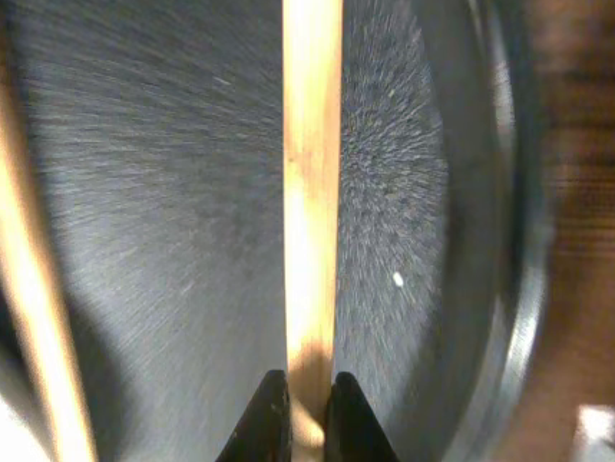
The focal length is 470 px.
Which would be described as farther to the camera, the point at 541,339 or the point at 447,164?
the point at 541,339

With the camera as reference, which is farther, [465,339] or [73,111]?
[465,339]

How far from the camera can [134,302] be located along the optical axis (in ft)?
0.427

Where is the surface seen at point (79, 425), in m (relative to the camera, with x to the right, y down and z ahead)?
(-0.070, 0.060, 0.142)

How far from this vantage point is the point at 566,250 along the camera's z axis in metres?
0.122

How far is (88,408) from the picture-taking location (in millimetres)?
145

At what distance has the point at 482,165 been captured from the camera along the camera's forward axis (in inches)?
4.28

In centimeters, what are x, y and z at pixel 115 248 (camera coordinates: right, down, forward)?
(-5.1, 0.5, 12.3)

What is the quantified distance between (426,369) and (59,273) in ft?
0.350

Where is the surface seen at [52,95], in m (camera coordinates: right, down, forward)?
(-0.060, -0.032, 0.107)

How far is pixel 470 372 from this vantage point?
5.29 inches

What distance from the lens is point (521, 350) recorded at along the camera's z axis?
0.133m

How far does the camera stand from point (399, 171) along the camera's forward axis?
0.112 meters

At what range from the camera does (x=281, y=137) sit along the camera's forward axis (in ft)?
0.360

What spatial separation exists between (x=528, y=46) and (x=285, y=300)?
0.085m

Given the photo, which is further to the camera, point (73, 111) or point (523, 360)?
point (523, 360)

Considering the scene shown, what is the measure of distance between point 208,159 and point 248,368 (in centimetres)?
6.4

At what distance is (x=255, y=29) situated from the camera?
3.94 inches

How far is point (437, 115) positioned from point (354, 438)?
0.071 m

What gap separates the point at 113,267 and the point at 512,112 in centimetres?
10.7

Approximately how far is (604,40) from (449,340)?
0.268 feet
